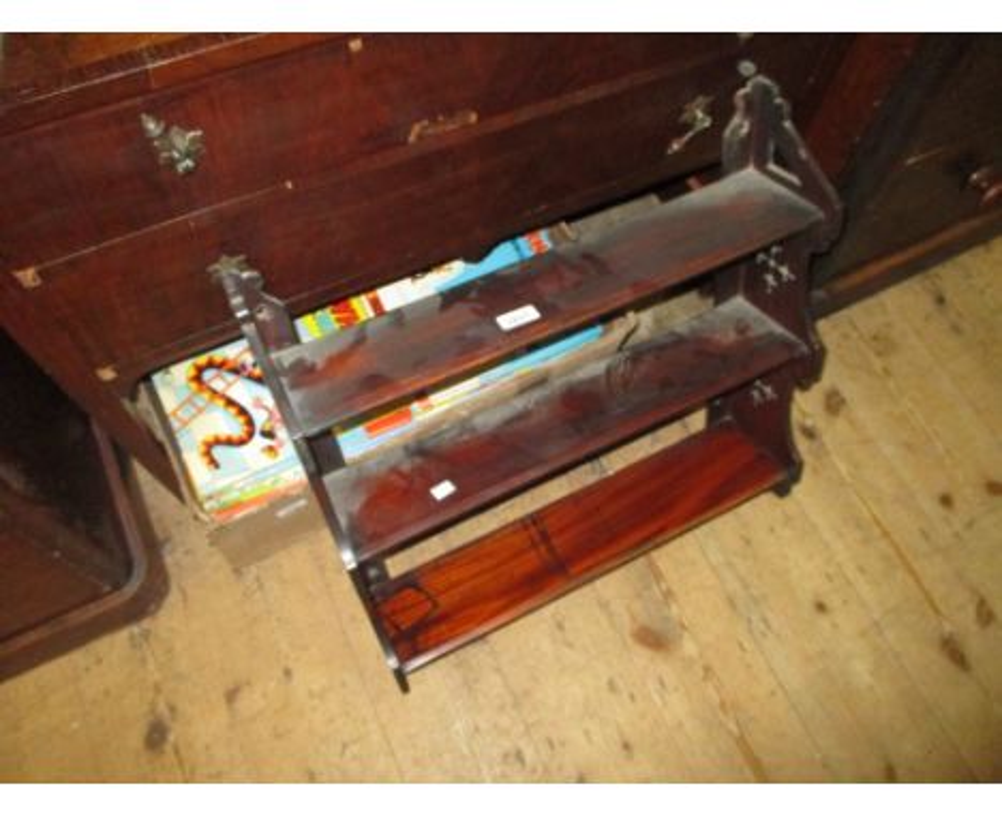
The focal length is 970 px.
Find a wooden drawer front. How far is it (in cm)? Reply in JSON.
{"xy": [390, 213], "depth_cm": 115.2}
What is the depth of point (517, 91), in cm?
108.6
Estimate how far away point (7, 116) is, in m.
0.856
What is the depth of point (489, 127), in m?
1.108
